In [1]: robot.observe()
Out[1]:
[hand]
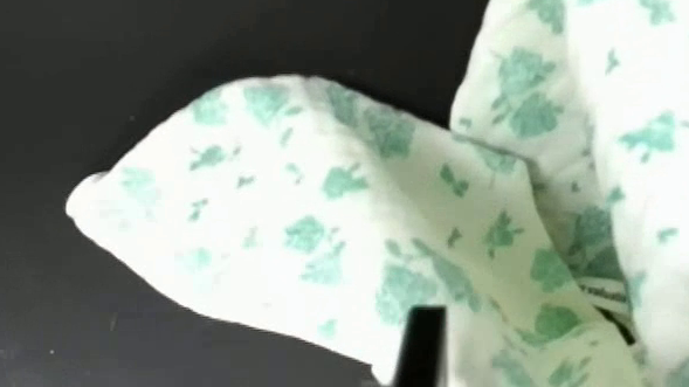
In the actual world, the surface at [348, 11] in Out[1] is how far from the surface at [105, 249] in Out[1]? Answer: 11.7cm
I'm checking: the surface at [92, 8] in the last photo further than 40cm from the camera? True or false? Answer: false
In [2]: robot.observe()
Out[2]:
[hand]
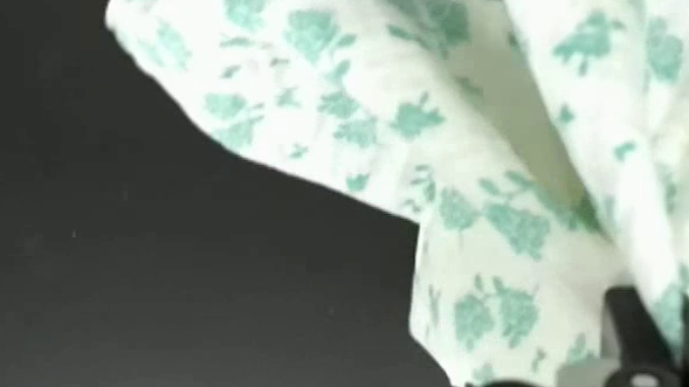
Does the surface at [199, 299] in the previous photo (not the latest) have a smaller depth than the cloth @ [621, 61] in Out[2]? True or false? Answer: false
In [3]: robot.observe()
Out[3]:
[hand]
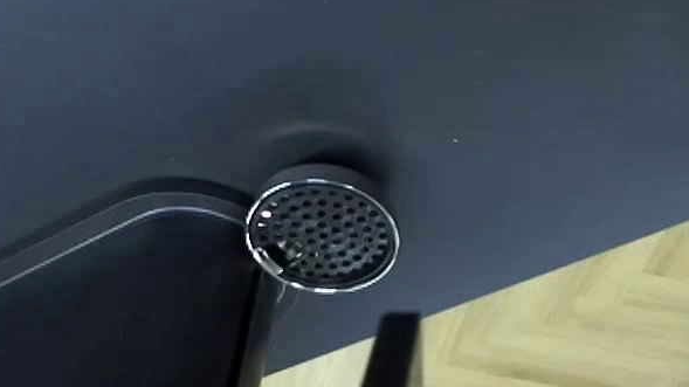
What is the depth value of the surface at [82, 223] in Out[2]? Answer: 32.2cm
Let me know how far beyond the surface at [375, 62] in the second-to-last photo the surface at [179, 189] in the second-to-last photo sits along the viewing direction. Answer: 9.7cm
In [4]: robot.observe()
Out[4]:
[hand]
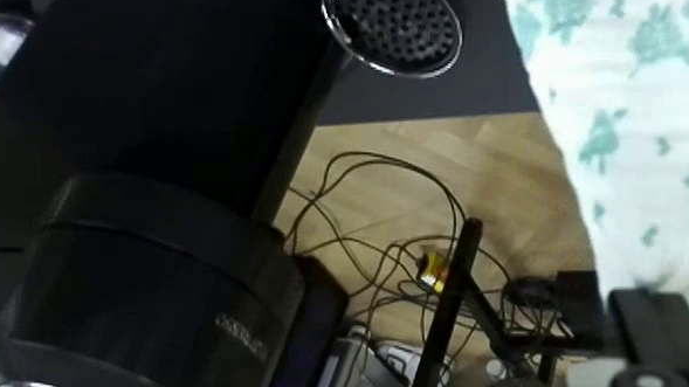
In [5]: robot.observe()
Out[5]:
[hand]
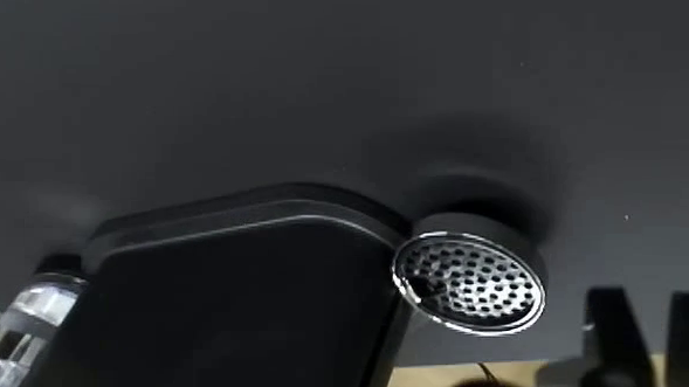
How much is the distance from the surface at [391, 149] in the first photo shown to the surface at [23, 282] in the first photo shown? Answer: 14.3cm
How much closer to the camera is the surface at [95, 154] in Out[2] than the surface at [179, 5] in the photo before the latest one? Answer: 28.1cm
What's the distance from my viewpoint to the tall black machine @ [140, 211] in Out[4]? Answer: 43.6cm
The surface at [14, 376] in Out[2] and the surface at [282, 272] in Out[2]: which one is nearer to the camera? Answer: the surface at [282, 272] in Out[2]
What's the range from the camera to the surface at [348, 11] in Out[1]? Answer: 23.0cm
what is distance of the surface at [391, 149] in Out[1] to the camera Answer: 23.3cm
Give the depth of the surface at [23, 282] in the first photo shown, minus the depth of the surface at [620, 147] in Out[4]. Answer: 14.6cm
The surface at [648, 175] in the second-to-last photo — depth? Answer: 15.7cm
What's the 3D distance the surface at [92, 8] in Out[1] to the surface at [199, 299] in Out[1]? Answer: 9.2cm
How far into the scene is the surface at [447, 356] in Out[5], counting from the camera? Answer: 61.0cm
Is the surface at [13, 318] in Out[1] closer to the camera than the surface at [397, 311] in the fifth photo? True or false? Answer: true
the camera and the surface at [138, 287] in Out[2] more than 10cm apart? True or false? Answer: true
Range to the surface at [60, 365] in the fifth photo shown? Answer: 55.9cm
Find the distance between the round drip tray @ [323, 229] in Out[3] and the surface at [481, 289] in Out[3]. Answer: 13.3cm
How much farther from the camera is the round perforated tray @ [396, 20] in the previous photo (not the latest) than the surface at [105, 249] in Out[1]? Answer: 25.7cm
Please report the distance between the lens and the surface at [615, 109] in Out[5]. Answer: 40.6cm
